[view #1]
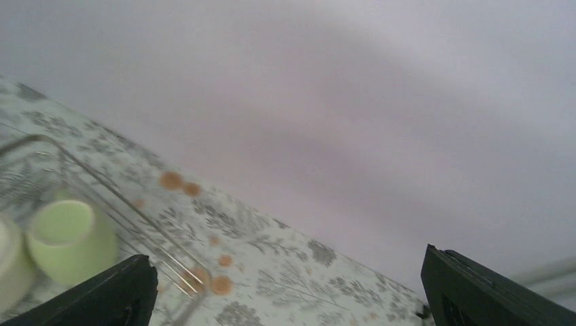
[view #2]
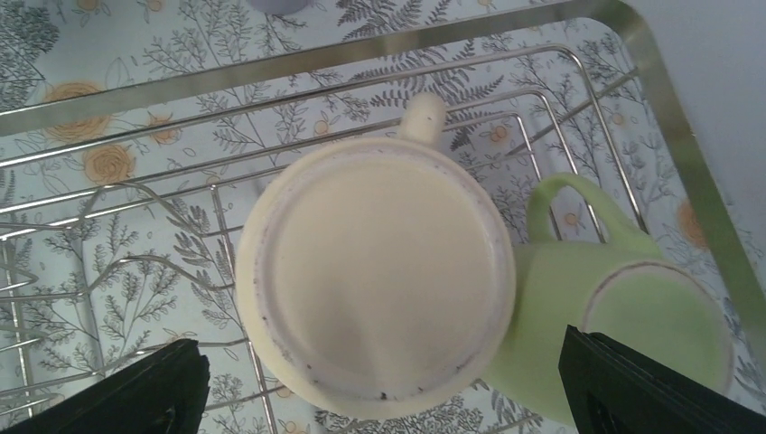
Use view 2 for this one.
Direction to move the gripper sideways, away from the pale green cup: left.
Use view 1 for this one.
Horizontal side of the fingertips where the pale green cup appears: left
